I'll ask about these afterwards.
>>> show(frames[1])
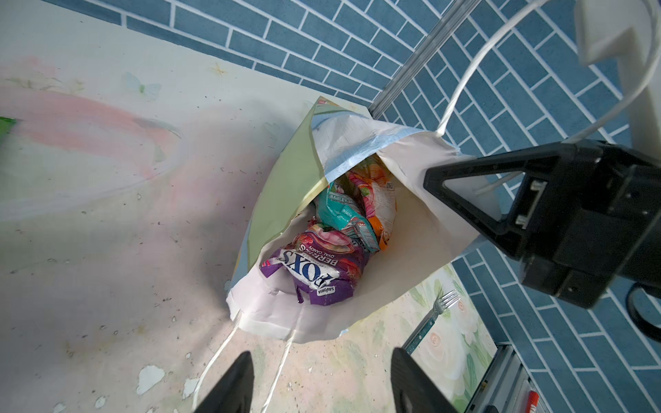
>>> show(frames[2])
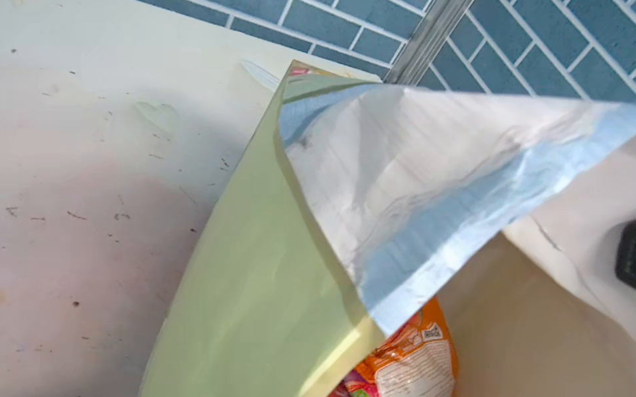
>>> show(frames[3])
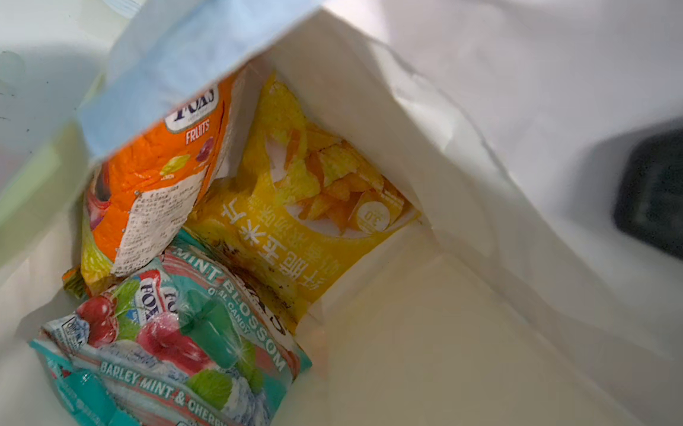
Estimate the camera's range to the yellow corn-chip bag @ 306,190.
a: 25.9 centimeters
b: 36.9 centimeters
a
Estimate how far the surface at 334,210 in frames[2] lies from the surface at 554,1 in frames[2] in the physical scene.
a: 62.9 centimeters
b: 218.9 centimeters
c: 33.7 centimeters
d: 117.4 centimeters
a
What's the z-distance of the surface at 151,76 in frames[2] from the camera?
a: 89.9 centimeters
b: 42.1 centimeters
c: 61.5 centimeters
b
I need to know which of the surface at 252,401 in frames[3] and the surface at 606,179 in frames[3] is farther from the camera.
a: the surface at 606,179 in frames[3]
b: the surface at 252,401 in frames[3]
b
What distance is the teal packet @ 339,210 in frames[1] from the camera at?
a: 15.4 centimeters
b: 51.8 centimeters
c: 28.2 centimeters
c
